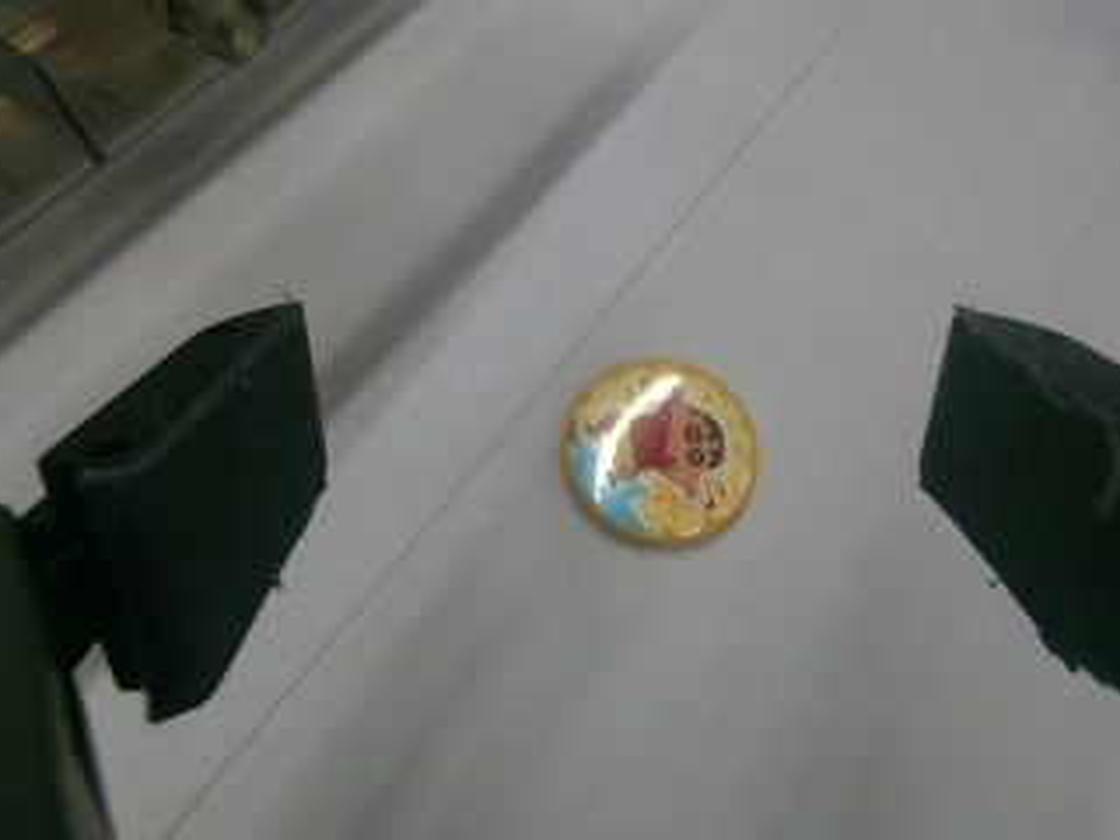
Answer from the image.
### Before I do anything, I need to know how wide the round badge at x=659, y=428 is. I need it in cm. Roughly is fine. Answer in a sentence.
It measures about 4 cm.

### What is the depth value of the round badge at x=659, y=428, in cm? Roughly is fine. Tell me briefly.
Roughly 17 cm from the viewpoint.

